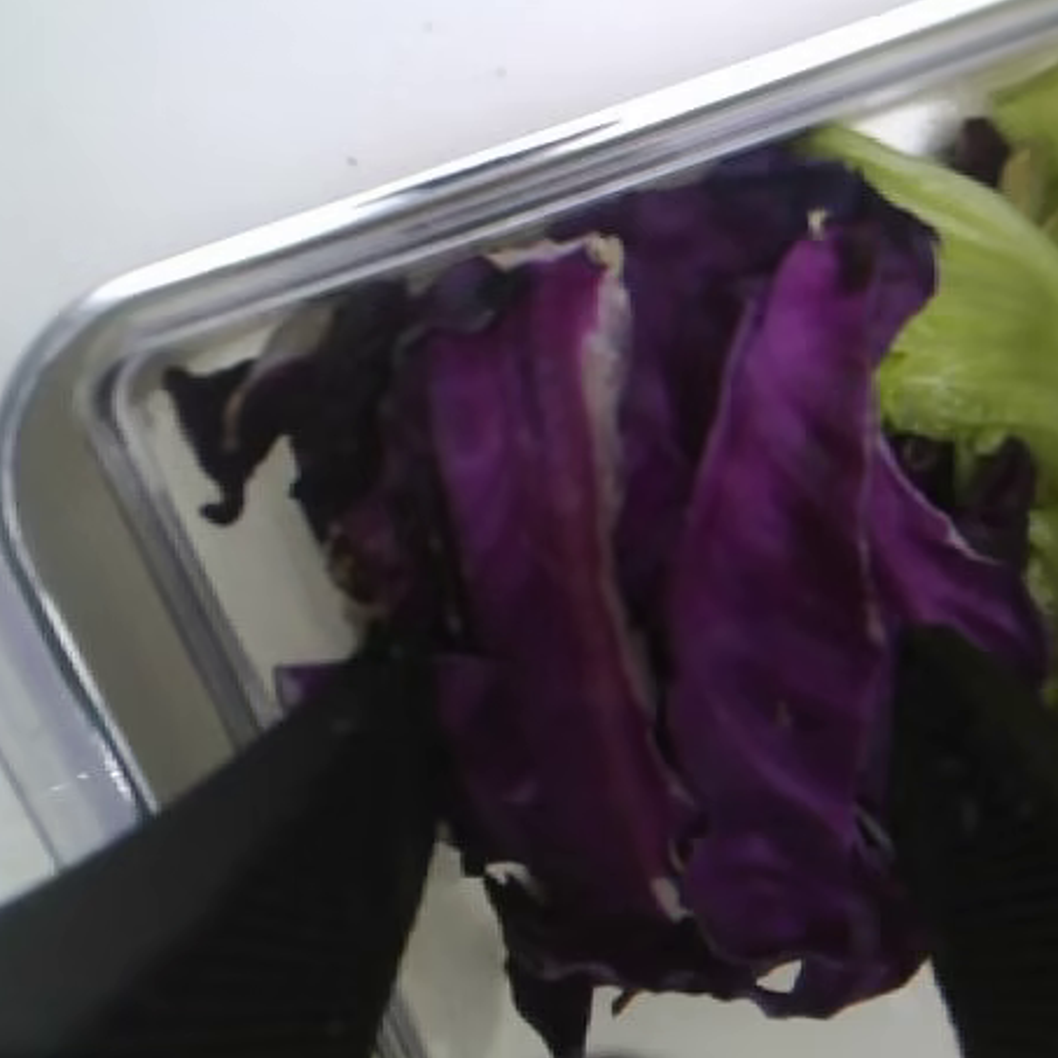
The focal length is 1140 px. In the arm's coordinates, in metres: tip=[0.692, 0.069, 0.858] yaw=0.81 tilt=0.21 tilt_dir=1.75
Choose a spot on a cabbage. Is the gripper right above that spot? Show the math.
Cabbage: at (678, 641)
Going straight down, the gripper lands at: (639, 626)
Offset right in the picture ≈ 0.005 m
Offset up in the picture ≈ -0.002 m
Picture right, in the arm's axes = (cos(yaw), sin(yaw)) = (cos(0.81), sin(0.81)) = (0.689, 0.724)
Picture up, in the arm's axes = (-sin(yaw), cos(yaw)) = (-0.724, 0.689)
Move = offset right · picture right + offset up · picture up = 0.005 · (0.689, 0.724) + (-0.002) · (-0.724, 0.689) = (0.005, 0.002) m
Target = tip + move = (0.692, 0.069) + (0.005, 0.002) = (0.697, 0.071) m
Distance to move = √(0.005² + 0.002²) = 0.005 m
Lined up (within 0.02 m)? 0.005 < 0.02, so yes
